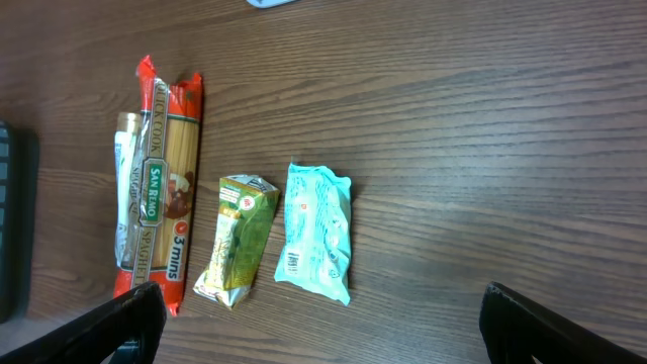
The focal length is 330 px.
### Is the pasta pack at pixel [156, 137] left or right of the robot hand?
Left

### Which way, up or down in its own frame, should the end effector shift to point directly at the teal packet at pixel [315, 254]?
Down

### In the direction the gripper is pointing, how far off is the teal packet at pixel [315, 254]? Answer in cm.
18.6 cm

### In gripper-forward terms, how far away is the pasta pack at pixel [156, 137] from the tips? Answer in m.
0.290 m

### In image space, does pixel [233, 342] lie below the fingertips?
Yes

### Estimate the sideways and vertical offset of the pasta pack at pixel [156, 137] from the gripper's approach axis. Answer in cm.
Left: 19.2 cm, down: 3.9 cm

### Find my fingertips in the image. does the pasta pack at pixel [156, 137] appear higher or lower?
Higher

